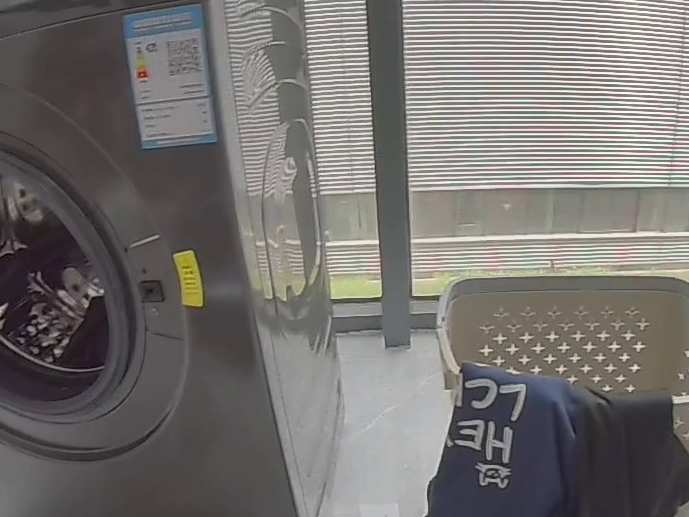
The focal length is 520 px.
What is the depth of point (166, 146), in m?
0.398
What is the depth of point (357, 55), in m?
1.057
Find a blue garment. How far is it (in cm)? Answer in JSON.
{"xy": [499, 490], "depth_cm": 51.3}
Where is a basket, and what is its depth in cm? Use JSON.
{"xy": [593, 330], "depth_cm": 75.6}
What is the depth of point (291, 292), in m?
0.598
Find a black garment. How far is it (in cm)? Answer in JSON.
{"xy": [633, 479], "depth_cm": 50.8}
